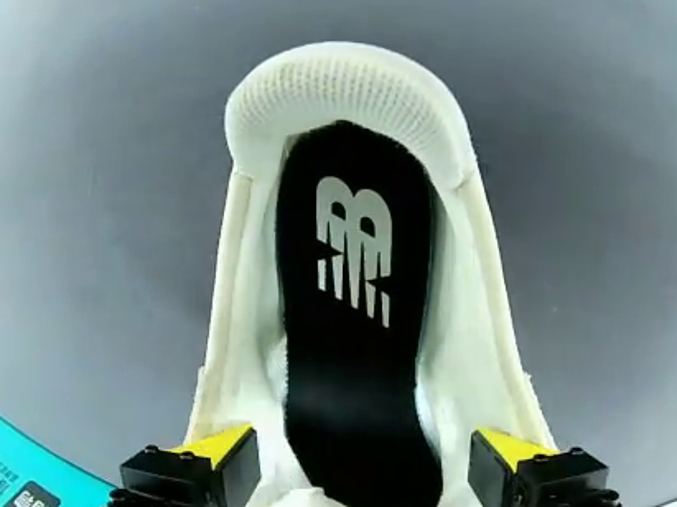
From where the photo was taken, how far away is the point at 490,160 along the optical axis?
0.160 m

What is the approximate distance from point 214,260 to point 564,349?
205mm

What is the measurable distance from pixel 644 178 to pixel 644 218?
25mm

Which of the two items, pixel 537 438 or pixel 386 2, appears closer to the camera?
pixel 537 438

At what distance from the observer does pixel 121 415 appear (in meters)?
0.208

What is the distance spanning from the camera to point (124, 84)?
0.177m

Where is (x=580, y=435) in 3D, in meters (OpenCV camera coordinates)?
(0.163, 0.118, 0.169)

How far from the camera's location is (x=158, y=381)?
198 millimetres

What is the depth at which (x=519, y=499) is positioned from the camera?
2.34 inches

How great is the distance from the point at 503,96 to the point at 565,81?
0.044 m

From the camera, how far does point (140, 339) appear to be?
0.195 metres

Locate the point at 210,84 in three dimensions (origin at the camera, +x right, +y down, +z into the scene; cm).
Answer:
(-7.3, -9.7, 17.2)

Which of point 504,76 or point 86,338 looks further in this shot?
point 86,338

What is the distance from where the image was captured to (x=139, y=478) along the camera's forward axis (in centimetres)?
6.0

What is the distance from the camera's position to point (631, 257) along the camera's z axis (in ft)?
0.503

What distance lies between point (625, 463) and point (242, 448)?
0.286 metres

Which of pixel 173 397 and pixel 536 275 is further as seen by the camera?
pixel 173 397

